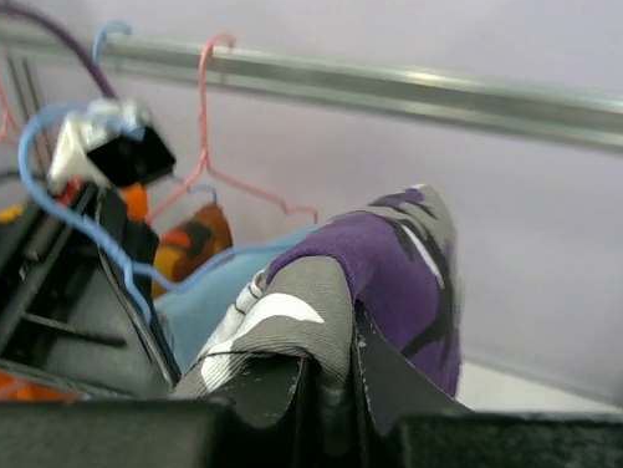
[request] closest to cam between pixel (159,446) and pixel (597,407)?
[reply] Pixel (159,446)
[request] Camera distance of pixel (325,191) (millimetres)? No need to be exact.
[reply] 785mm
[request] I'd like the distance from the camera to pixel (355,116). Answer in millimetres. No need to be exact.
[reply] 702mm
[request] For the log: distance between pixel (213,14) and pixel (355,116) (millimetres)? No need to be exact.
[reply] 246mm
